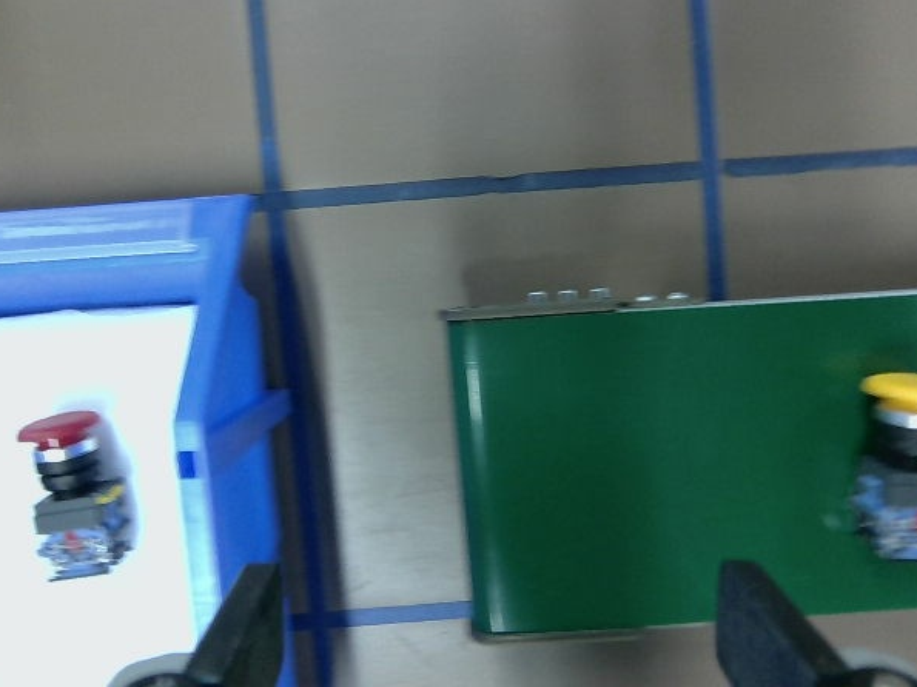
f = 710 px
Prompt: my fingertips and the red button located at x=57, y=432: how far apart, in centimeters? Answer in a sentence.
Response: Distance from the claw tips to the red button located at x=57, y=432 is estimated at 26.9 cm.

